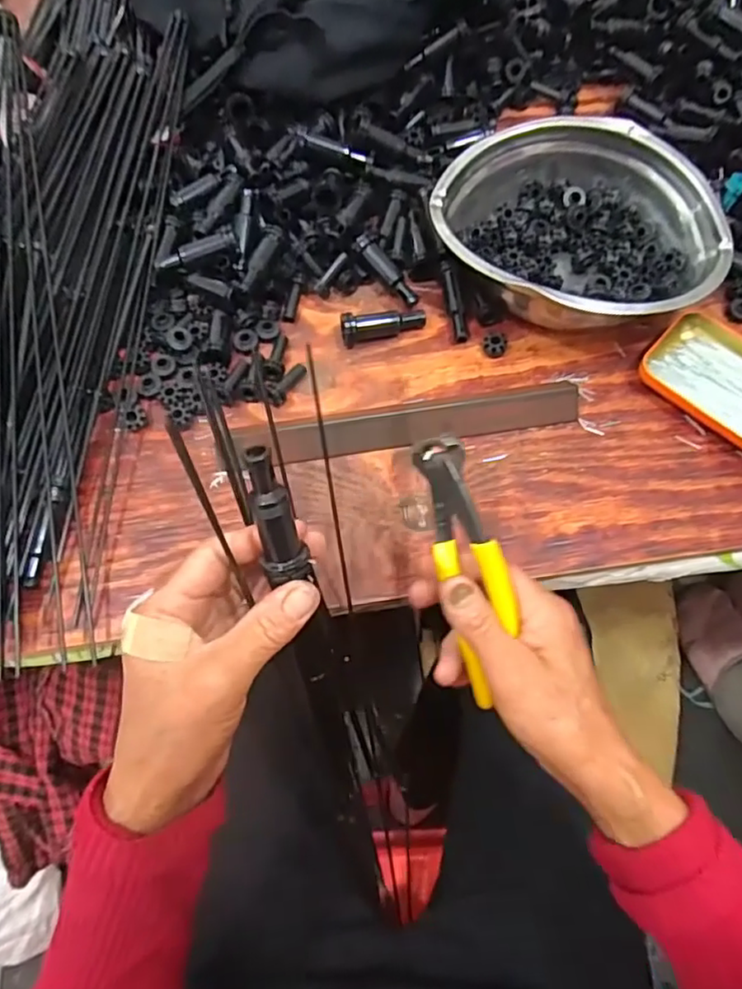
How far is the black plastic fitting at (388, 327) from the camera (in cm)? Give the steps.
Opposite edges: (340, 328), (425, 324)
Real size ≈ 6.6 cm
Size in the image = √((425 - 340)² + (328 - 324)²) = 85 px
Focal length ≈ 610 px
Depth = focal length · real size / size in the image = 610 · 6.6 / 85 = 47.4 cm
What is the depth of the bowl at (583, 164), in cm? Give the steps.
Opposite edges: (431, 223), (728, 223)
Real size ≈ 22.9 cm
Size in the image = 728 - 431 = 297 px
Depth = focal length · real size / size in the image = 610 · 22.9 / 297 = 47.0 cm
